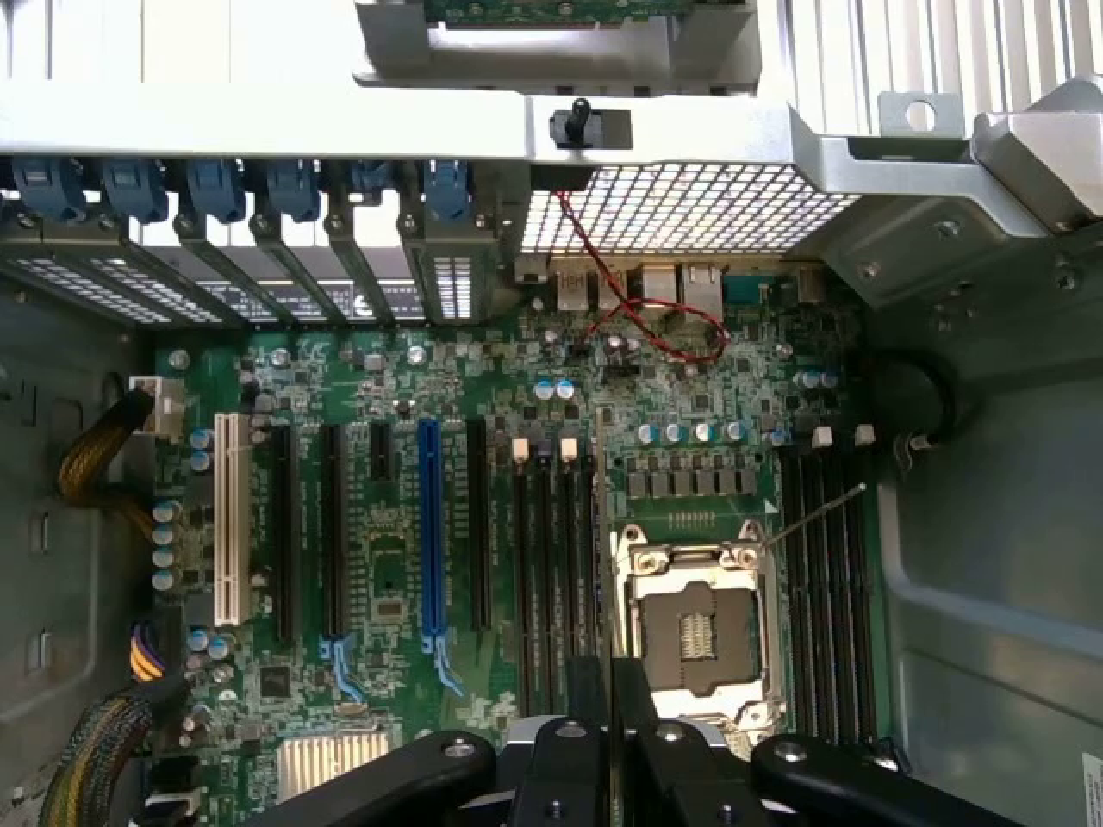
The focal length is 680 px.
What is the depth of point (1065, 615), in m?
0.220
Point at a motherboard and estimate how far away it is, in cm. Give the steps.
Pixel: (416, 517)
Edges: (153, 584), (827, 499)
Size in pixels = √((827 - 153)² + (584 - 499)²) = 679 px
Real size ≈ 29.3 cm
Depth = focal length × real size / size in pixels = 680 × 29.3 / 679 = 29.3 cm
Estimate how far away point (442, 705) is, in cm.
28.9
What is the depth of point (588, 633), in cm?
29.7
